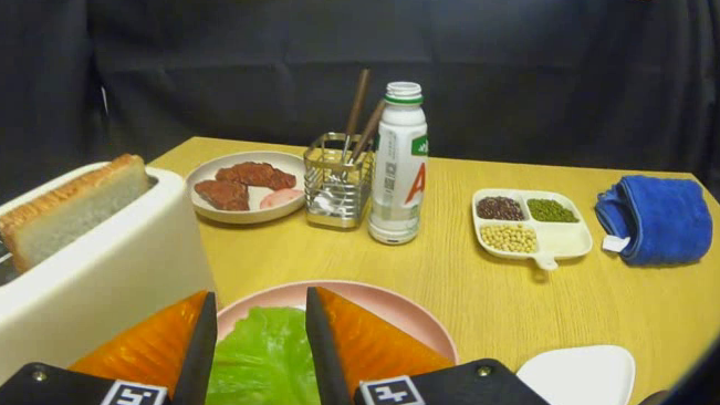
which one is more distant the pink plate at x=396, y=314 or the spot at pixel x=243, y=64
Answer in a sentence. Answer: Between the pink plate at x=396, y=314 and the spot at pixel x=243, y=64, the more distant from the lens is the spot at pixel x=243, y=64.
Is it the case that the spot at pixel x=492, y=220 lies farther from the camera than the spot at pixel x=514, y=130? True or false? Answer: false
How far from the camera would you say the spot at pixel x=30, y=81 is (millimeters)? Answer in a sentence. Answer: The spot at pixel x=30, y=81 has a depth from the camera of 534 millimeters.
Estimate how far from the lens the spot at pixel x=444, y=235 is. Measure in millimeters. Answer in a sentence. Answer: Looking through the camera, the spot at pixel x=444, y=235 is about 460 millimeters away.
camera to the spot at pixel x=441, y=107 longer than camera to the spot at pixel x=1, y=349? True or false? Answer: true
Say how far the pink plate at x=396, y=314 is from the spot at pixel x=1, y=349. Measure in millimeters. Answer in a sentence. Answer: The distance of the pink plate at x=396, y=314 from the spot at pixel x=1, y=349 is about 287 millimeters.
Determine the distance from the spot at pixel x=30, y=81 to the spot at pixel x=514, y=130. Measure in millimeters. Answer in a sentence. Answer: The Euclidean distance from the spot at pixel x=30, y=81 to the spot at pixel x=514, y=130 measures 1100 millimeters.
